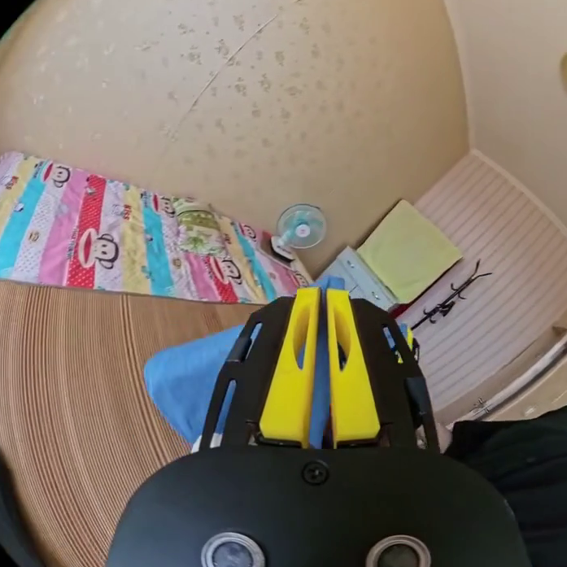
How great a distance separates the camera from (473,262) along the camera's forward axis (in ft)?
7.565

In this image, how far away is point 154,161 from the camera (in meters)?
1.263

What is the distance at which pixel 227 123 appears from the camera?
4.254ft

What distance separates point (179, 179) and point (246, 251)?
727 millimetres

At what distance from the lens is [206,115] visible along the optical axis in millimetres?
1196

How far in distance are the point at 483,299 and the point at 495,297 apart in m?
0.175

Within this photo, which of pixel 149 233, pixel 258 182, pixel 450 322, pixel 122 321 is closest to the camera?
pixel 122 321

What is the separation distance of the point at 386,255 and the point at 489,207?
1729 millimetres

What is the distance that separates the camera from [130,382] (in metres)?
0.604

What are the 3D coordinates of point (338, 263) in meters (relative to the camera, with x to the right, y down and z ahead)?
(0.721, -0.276, 2.978)

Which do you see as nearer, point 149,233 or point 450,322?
point 149,233

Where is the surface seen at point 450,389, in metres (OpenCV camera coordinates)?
(2.124, 1.391, 2.240)

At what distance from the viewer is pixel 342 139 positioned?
68.14 inches

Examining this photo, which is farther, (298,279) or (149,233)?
(298,279)

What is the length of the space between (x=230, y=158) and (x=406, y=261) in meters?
2.304

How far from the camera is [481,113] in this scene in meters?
1.662

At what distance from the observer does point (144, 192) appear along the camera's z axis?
4.399ft

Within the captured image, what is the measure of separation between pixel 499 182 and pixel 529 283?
1546 mm

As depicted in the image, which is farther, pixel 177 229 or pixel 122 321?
pixel 177 229

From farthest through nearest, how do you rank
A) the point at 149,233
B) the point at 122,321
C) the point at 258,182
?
the point at 258,182, the point at 149,233, the point at 122,321

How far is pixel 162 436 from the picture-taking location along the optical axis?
55.3 centimetres

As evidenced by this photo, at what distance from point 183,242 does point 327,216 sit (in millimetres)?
1613

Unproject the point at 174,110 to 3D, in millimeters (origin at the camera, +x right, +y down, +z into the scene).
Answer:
(-696, -1019, 1077)
